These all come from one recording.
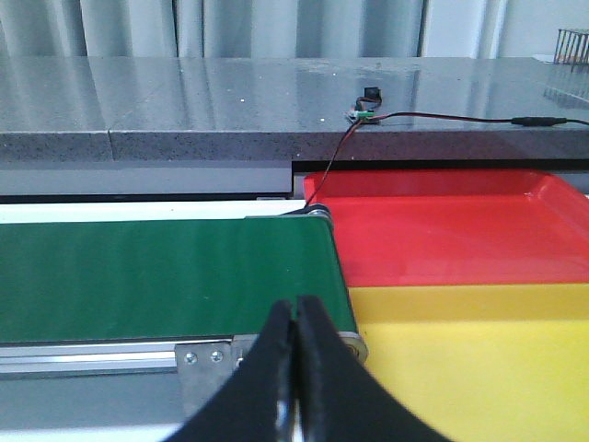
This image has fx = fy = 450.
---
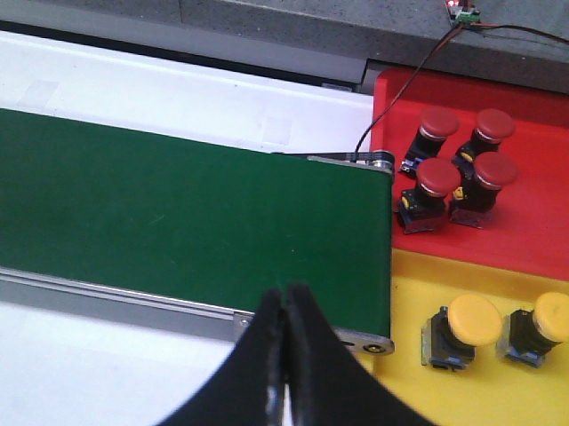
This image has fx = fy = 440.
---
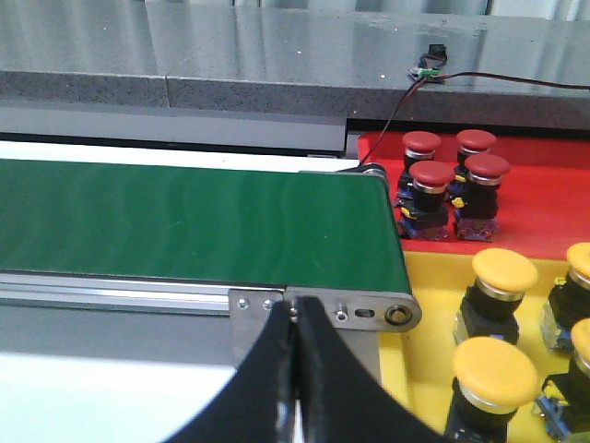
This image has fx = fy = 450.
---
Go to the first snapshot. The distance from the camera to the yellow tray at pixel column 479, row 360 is 34.4 cm.
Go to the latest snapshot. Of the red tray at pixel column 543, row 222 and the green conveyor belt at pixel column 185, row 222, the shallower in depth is the green conveyor belt.
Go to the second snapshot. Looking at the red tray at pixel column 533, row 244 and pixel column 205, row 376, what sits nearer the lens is pixel column 205, row 376.
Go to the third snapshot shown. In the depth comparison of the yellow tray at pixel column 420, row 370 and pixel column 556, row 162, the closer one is the yellow tray at pixel column 420, row 370.
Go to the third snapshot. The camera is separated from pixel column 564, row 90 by 52.7 cm.
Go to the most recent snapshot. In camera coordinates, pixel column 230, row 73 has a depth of 55.9 cm.
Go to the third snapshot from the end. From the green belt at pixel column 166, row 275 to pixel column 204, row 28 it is 90.6 cm.
